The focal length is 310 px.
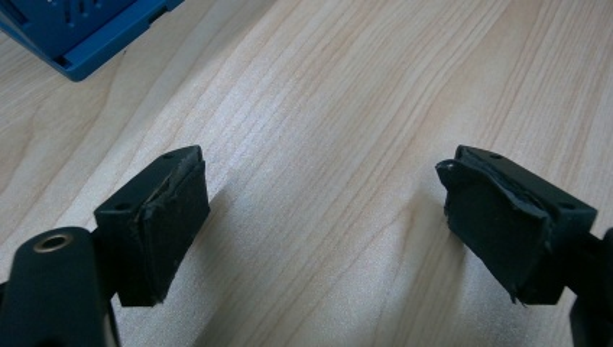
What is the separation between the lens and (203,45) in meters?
0.131

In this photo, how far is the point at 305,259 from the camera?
3.79 inches

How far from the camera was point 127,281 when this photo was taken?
6.4cm

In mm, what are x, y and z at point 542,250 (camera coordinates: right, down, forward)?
(47, 15, 62)

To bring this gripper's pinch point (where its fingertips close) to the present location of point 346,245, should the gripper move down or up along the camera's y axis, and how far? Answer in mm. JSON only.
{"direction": "down", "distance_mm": 20}

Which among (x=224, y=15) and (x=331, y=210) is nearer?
(x=331, y=210)

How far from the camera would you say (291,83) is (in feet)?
0.405

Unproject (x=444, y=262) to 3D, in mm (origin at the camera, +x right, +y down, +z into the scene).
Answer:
(43, 27, 96)

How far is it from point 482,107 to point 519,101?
0.052 feet

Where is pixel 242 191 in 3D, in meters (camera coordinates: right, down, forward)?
(-0.021, 0.006, 0.105)

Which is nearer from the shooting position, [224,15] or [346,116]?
[346,116]

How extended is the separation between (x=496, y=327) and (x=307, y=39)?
0.403 feet

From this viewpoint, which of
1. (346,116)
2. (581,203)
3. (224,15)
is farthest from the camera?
(224,15)

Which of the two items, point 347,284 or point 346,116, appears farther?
point 346,116

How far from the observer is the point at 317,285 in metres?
0.093

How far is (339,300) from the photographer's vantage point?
0.092 metres

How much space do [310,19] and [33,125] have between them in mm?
116

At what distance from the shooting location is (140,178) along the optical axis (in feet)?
0.235

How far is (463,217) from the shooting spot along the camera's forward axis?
8.3cm

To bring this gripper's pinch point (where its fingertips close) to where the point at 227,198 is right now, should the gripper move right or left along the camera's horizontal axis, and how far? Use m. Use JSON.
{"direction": "left", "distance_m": 0.036}

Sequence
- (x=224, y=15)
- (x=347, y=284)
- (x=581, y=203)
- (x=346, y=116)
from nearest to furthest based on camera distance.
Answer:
(x=581, y=203), (x=347, y=284), (x=346, y=116), (x=224, y=15)

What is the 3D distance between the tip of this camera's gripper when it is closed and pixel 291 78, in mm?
45

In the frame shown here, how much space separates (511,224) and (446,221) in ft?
0.112

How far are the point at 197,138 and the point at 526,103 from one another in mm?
126

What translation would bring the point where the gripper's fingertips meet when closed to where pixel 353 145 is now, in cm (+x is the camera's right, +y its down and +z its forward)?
(0.7, -1.2, 0.1)

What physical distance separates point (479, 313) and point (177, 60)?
0.459ft

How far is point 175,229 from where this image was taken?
0.236ft
